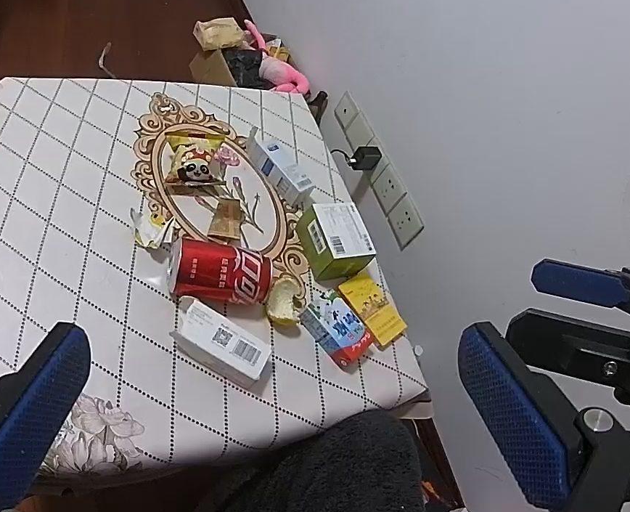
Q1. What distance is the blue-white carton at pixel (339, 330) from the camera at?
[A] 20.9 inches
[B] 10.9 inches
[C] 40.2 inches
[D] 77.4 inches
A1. [A] 20.9 inches

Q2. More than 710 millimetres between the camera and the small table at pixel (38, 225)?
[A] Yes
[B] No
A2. [B] No

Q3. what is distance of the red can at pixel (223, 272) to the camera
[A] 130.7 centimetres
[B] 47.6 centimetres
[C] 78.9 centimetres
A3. [B] 47.6 centimetres

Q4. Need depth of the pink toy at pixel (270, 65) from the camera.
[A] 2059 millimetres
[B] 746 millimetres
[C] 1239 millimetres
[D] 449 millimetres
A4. [C] 1239 millimetres

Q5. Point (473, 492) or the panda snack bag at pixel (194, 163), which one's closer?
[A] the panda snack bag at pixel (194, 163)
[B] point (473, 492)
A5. [A] the panda snack bag at pixel (194, 163)

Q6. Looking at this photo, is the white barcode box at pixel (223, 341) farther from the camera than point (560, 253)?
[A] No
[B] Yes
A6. [A] No

